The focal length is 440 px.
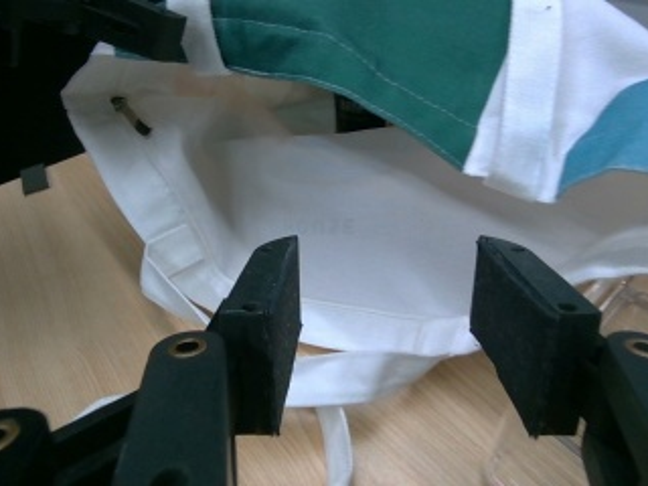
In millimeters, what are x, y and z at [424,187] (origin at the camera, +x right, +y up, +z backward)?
(62, 34, -268)

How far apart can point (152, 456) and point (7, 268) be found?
0.346 meters

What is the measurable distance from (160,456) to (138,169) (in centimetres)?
25.3

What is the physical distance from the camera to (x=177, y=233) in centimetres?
27.1

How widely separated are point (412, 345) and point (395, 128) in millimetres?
145

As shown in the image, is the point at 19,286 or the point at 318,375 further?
the point at 19,286

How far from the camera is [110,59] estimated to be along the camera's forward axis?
24.7cm

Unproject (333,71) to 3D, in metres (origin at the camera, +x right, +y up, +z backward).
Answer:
(0.004, 0.079, -0.203)

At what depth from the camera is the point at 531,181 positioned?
7.20 inches

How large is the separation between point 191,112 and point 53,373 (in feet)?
0.590

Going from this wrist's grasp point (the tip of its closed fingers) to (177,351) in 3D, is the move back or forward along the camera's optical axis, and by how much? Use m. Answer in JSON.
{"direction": "back", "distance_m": 0.044}

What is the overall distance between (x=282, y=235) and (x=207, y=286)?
5.8 cm

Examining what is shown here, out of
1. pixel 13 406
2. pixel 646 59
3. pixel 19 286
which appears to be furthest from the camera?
pixel 19 286

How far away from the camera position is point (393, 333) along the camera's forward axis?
0.240 meters

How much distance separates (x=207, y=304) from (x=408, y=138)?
16.5cm

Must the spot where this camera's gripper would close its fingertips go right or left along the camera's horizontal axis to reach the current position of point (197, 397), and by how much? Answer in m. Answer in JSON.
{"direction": "left", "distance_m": 0.032}

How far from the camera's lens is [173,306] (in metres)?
0.259

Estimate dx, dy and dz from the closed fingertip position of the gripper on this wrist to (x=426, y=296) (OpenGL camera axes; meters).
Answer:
(0.042, -0.022, -0.133)

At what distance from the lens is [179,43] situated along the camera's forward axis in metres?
0.214

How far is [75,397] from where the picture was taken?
24.0 cm

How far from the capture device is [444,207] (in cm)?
25.9

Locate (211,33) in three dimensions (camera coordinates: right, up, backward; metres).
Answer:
(-0.054, 0.102, -0.216)

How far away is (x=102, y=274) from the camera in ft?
1.015

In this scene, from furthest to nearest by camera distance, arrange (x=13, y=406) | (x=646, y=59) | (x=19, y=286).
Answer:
1. (x=19, y=286)
2. (x=13, y=406)
3. (x=646, y=59)

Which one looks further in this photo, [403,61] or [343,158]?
[343,158]

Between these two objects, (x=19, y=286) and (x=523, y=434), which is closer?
(x=523, y=434)

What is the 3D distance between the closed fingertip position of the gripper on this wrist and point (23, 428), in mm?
78
